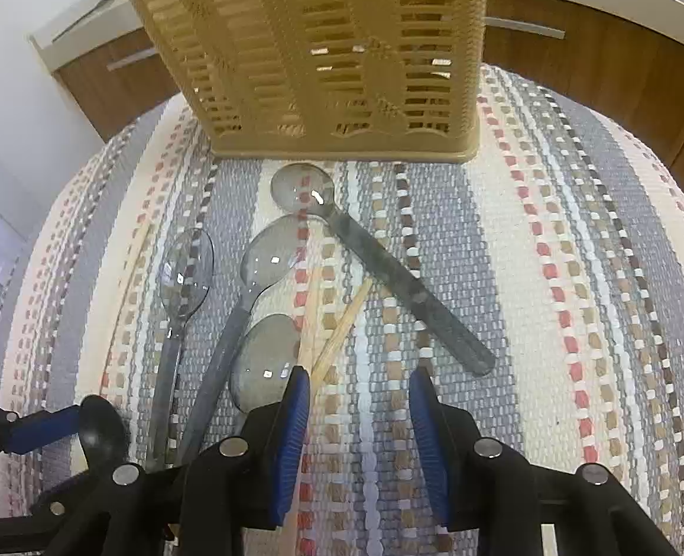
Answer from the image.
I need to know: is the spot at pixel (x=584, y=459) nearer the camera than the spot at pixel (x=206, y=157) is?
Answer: Yes.
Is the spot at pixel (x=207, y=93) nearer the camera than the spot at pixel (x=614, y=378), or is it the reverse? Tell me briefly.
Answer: The spot at pixel (x=614, y=378) is nearer.
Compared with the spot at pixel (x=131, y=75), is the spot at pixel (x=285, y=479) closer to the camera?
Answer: Yes.
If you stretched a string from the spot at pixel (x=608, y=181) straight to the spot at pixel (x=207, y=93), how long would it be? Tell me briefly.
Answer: Best guess: 0.254 m.
